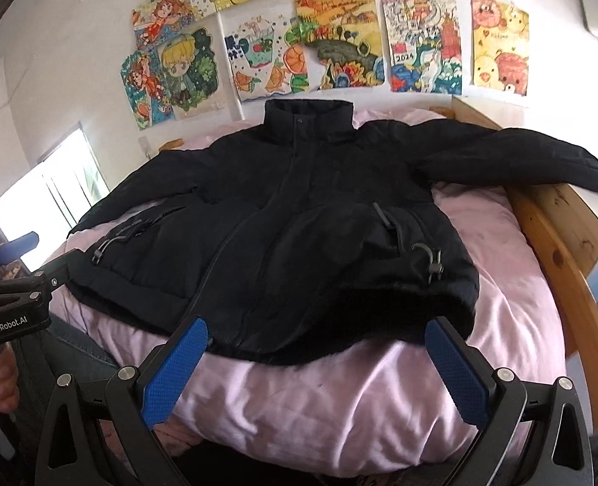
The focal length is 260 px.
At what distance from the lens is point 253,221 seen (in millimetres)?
359

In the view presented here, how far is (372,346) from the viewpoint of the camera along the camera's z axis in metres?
0.221

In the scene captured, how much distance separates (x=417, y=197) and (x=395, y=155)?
0.142 m

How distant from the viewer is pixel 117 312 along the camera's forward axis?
25.0 cm

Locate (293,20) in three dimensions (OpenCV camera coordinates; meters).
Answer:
(-0.031, -0.716, 0.612)

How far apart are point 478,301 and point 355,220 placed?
0.553 ft

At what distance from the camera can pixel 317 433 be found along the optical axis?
0.192m

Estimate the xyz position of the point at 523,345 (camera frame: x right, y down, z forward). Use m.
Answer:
(0.216, 0.102, 0.167)

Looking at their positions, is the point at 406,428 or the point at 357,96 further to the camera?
the point at 357,96

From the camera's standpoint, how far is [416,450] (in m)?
0.164

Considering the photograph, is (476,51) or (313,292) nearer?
(313,292)

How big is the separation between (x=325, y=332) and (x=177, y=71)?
3.504 feet

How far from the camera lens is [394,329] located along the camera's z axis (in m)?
0.184

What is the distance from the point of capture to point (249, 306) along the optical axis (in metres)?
0.247

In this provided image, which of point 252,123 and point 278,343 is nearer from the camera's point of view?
point 278,343

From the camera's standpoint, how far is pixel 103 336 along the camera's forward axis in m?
0.266

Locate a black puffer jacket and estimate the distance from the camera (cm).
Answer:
(304,220), 32.4 cm

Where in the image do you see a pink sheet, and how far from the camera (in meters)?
[354, 400], 0.194 meters

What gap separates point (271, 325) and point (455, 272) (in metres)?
0.165
